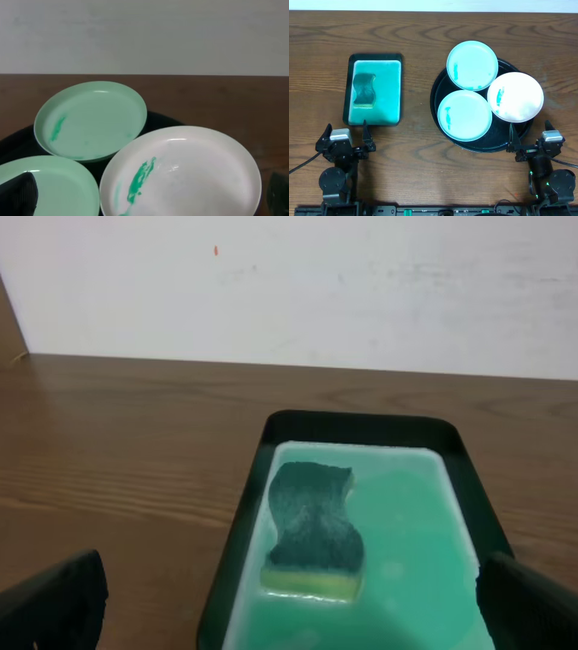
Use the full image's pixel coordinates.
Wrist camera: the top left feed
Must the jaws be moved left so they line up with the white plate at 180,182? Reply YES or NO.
NO
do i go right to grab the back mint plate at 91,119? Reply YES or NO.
NO
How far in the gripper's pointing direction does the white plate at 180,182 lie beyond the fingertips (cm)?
Approximately 15.4 centimetres
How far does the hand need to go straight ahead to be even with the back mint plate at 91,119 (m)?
Approximately 0.287 metres
